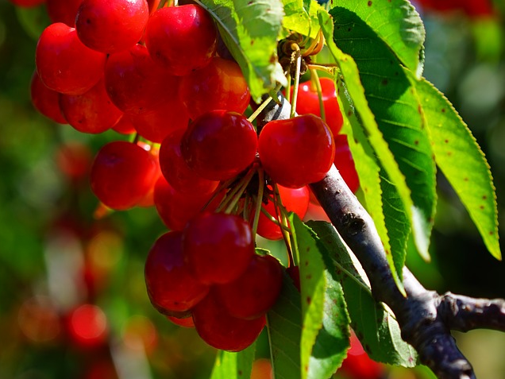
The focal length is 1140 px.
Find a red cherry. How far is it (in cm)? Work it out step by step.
Position in the image: (171, 277)
Endpoints: (160, 236), (182, 315)
Span in pixels = sqrt((182 - 160)^2 + (315 - 236)^2) = 82 px
Actual span ≈ 2.1 cm
Distance = focal length * actual span / span in pixels = 1140 * 2.1 / 82 = 29.2 cm
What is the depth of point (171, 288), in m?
0.289
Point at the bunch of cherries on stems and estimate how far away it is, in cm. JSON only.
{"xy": [117, 38], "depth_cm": 28.8}
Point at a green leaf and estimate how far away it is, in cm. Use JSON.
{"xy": [390, 88], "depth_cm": 26.5}
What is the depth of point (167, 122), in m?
0.305
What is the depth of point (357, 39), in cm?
27.6
